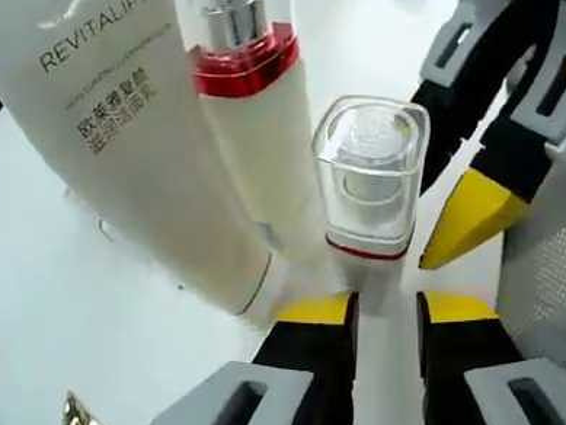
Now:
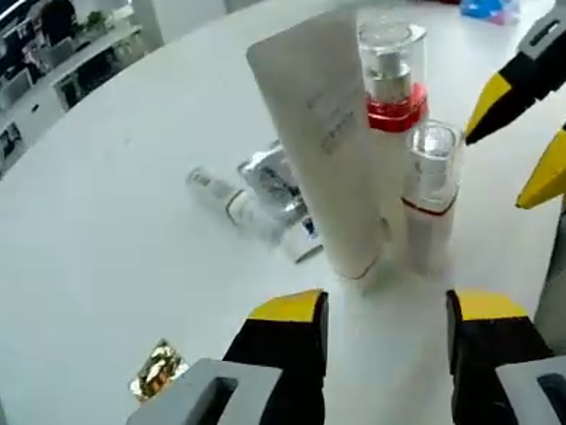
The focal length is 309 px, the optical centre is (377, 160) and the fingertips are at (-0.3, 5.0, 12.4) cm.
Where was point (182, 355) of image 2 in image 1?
[89, 412]
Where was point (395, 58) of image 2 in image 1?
out of view
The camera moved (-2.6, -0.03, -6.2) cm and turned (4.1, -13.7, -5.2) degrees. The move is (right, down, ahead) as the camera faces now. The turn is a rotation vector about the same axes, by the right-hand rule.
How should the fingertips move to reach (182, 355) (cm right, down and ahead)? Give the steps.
Match in image 1: (89, 412)
Lens distortion: too large to triangulate
Depth by eye ≈ 16.8 cm
Right of the camera ≈ -15.3 cm
Down from the camera ≈ 15.2 cm
Offset = (right, down, depth) - fingertips = (-15.3, 15.2, 16.8) - (-0.3, 5.0, 12.4) = (-15.0, 10.2, 4.4) cm
Would the fingertips close on that exact spot? no
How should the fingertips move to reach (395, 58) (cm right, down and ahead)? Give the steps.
Match in image 1: out of view, so can't triangulate
Depth by eye ≈ 14.4 cm
Right of the camera ≈ 0.8 cm
Down from the camera ≈ -4.9 cm
Offset = (right, down, depth) - fingertips = (0.8, -4.9, 14.4) - (-0.3, 5.0, 12.4) = (1.1, -9.9, 2.0) cm
Would the fingertips close on that exact spot? no
